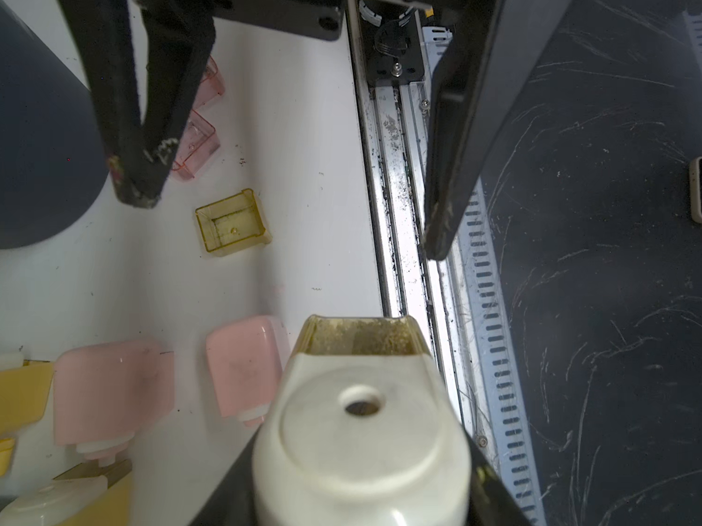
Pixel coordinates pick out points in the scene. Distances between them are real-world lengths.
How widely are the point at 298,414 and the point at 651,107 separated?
560 millimetres

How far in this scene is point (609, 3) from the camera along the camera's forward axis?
41.3cm

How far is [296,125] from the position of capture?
0.361 m

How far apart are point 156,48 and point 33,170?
247 millimetres

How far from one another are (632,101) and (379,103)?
0.331m

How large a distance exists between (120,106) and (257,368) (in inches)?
7.63

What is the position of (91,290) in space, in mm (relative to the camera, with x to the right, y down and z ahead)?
(-257, 25, 320)

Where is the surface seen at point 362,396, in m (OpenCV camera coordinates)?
(0.003, 0.028, 0.071)

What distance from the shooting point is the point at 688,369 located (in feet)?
1.100

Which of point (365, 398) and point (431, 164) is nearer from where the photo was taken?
point (365, 398)

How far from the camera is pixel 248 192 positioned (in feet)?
1.043

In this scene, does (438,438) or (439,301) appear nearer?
(438,438)

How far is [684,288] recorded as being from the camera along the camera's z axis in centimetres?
35.1

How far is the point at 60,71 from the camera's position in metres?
0.277

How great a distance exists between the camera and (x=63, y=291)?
31.9 cm

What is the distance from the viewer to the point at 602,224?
35.9 centimetres

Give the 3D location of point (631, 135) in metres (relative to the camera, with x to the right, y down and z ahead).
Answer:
(0.355, -0.151, 0.380)

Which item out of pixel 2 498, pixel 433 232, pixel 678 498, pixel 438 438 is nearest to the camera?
pixel 438 438

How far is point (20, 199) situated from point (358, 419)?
0.351 m

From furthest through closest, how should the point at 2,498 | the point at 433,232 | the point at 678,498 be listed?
the point at 678,498
the point at 2,498
the point at 433,232

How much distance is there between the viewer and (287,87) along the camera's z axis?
0.368 metres

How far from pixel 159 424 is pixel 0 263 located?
0.217 m

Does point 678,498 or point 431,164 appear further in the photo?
point 678,498
